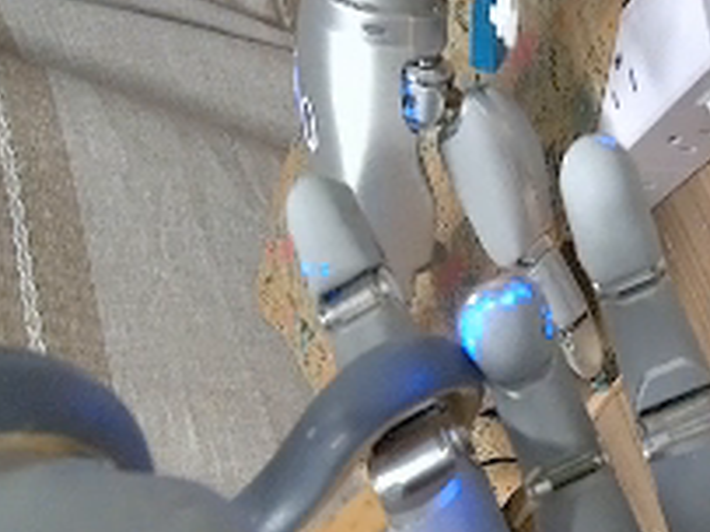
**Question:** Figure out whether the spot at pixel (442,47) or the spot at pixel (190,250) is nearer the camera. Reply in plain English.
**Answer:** Out of the spot at pixel (190,250) and the spot at pixel (442,47), closest to the camera is the spot at pixel (442,47).

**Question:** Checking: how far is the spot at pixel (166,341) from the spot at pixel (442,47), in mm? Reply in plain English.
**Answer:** The vector from the spot at pixel (166,341) to the spot at pixel (442,47) has a length of 575 millimetres.

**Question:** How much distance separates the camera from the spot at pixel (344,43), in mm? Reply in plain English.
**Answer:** The distance from the camera to the spot at pixel (344,43) is 302 millimetres.

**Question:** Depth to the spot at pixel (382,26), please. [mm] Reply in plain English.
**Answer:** From the lens, the spot at pixel (382,26) is about 294 millimetres away.

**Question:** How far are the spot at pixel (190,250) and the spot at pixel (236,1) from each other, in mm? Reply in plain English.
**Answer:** The estimated distance from the spot at pixel (236,1) to the spot at pixel (190,250) is 385 millimetres.

